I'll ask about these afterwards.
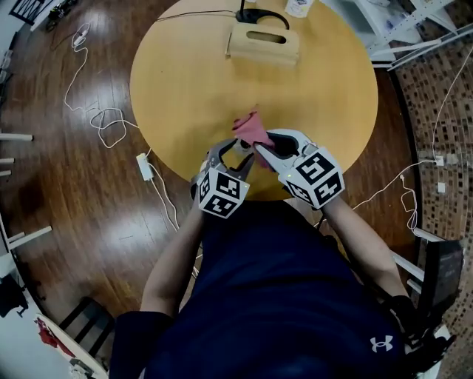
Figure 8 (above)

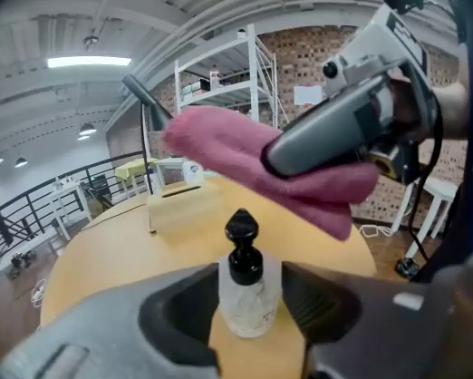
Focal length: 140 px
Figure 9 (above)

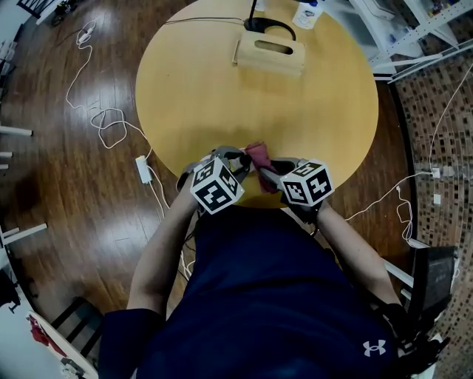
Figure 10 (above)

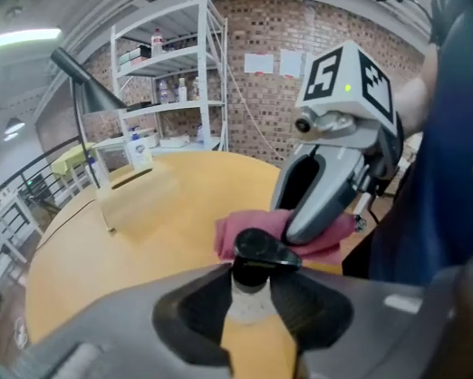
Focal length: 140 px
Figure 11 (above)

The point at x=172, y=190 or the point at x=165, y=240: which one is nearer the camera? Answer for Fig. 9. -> Between the point at x=172, y=190 and the point at x=165, y=240, the one that comes first in depth is the point at x=165, y=240.
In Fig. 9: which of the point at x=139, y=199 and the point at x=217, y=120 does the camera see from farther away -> Comparing the point at x=217, y=120 and the point at x=139, y=199, the more distant object is the point at x=139, y=199.
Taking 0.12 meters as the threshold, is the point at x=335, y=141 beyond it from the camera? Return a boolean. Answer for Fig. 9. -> false
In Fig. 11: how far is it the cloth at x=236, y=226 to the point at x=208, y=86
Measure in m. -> The segment joining the cloth at x=236, y=226 and the point at x=208, y=86 has a length of 1.72 meters.
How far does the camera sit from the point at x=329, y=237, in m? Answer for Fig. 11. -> The point at x=329, y=237 sits 0.11 meters from the camera.
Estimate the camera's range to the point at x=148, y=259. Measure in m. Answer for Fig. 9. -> Along the camera's viewing axis, the point at x=148, y=259 is 0.27 meters out.
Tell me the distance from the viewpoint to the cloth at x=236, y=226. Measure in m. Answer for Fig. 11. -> In camera coordinates, the cloth at x=236, y=226 has a depth of 0.11 meters.
